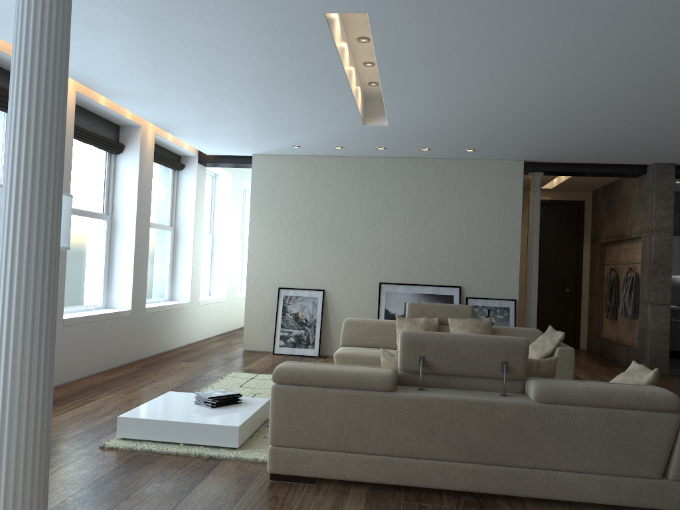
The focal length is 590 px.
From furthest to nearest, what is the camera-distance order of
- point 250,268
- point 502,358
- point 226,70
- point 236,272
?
point 236,272
point 250,268
point 226,70
point 502,358

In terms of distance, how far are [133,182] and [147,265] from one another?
110 centimetres

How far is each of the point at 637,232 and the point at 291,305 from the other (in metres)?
5.27

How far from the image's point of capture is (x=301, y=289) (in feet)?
28.9

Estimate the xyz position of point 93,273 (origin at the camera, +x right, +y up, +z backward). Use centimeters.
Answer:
(-297, -22, -712)

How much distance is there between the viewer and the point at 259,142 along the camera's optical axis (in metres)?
8.10

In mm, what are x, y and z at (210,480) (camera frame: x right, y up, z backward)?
(-782, -1364, -3564)

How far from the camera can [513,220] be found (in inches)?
334

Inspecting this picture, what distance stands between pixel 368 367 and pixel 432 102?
313 centimetres

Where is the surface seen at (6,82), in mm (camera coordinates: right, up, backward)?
(-3068, 1584, -5415)

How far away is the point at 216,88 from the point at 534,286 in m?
5.56

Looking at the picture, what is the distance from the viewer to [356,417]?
3529mm

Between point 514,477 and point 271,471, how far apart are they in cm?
143

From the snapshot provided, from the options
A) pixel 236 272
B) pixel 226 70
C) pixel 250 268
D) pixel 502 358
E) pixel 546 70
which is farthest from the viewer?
pixel 236 272

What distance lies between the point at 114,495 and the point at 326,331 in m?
5.60

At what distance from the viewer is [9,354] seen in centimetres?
175

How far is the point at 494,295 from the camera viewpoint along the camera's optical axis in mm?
8475

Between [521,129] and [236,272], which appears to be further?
[236,272]

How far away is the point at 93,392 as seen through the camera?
5.72 metres

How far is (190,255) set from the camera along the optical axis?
30.7 ft

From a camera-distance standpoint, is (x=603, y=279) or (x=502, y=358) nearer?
(x=502, y=358)

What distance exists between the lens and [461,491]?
3447 mm

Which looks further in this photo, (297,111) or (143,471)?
(297,111)
